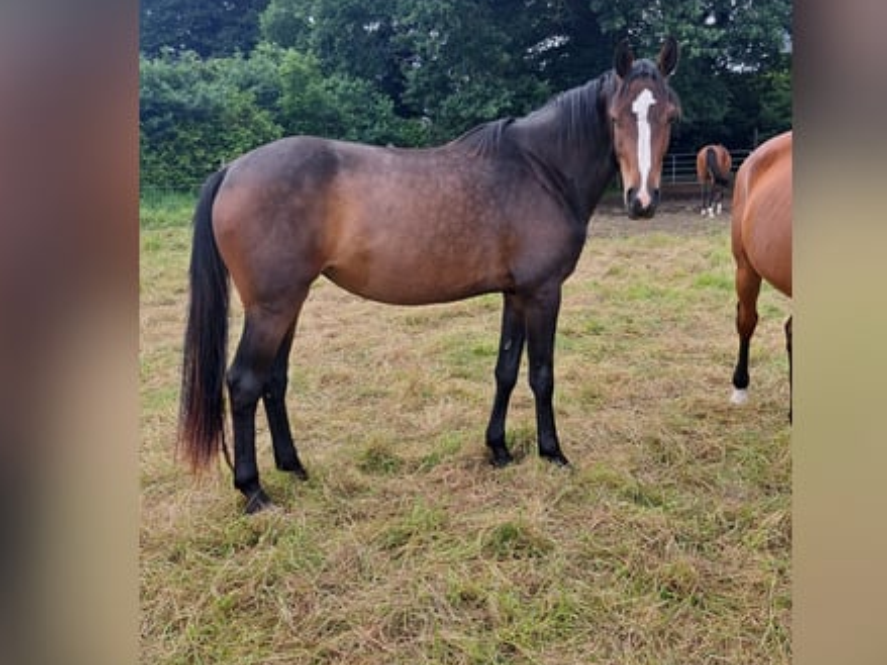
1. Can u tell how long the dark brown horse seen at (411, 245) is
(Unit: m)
2.22
